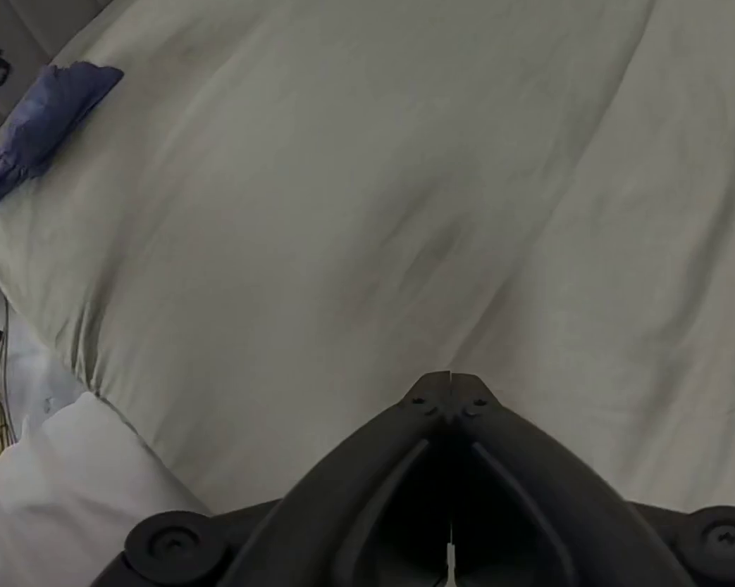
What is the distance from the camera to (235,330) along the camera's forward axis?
23.6 centimetres

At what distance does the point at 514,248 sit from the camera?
202 mm

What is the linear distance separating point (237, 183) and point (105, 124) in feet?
0.852

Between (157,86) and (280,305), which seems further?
(157,86)

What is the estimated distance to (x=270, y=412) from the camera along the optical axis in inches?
8.41

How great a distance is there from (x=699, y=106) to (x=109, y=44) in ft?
2.612

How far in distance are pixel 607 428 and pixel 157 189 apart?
351mm

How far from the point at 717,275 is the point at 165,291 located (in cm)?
34.4

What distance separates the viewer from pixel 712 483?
134mm

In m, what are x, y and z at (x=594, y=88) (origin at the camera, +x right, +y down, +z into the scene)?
(0.156, -0.140, 0.220)

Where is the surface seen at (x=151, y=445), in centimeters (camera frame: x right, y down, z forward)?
(-14.0, 10.2, 22.9)

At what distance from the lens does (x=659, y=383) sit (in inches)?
6.24

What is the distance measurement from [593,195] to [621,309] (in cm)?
7.0

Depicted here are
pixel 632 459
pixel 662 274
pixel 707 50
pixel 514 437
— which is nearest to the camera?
pixel 514 437

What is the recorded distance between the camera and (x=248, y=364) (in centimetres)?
22.6

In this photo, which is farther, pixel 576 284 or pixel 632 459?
pixel 576 284

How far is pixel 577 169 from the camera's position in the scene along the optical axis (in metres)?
0.206

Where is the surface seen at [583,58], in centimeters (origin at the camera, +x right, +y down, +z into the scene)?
(15.8, -17.3, 23.1)

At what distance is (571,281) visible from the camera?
188 mm

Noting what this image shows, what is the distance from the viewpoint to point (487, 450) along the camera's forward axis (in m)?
0.076

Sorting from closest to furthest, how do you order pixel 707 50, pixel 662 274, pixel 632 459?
1. pixel 632 459
2. pixel 662 274
3. pixel 707 50

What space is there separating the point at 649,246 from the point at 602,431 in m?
0.103

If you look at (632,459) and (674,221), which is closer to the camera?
(632,459)
